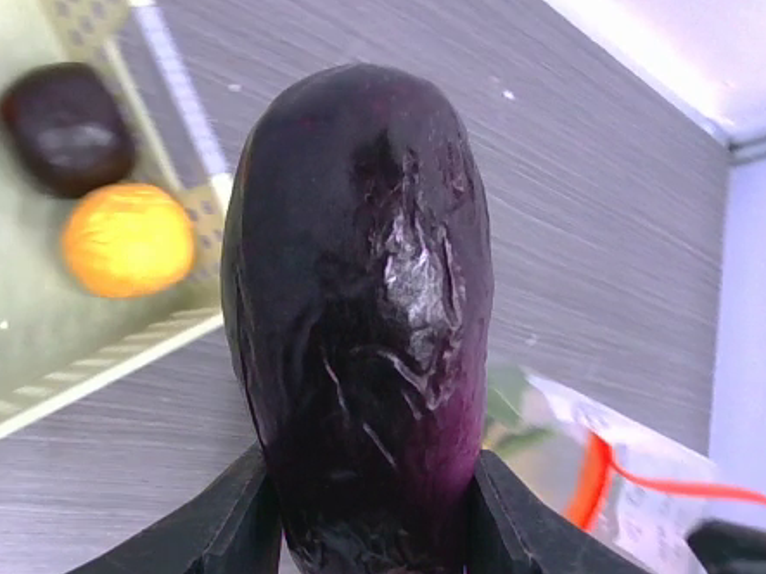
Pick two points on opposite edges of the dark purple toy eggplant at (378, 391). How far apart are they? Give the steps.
True span ~ 4.1 cm
Edges: (240, 383), (487, 398)
Apparent span = sqrt((487 - 240)**2 + (398 - 383)**2) = 247 px
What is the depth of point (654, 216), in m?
0.72
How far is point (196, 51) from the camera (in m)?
0.41
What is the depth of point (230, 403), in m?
0.42
